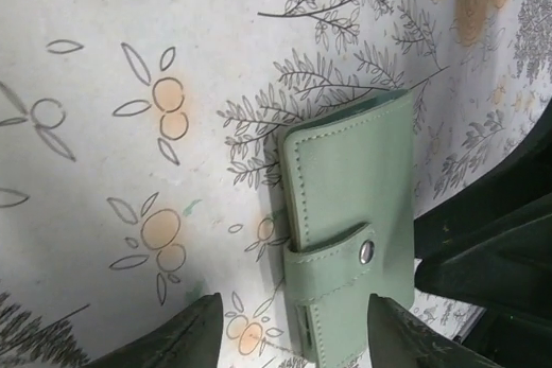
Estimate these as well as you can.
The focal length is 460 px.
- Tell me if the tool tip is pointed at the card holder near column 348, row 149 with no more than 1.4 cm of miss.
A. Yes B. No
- B
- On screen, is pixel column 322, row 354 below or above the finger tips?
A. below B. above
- A
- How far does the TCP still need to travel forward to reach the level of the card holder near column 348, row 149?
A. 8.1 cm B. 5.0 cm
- B
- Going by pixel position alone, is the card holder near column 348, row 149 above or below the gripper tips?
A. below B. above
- B
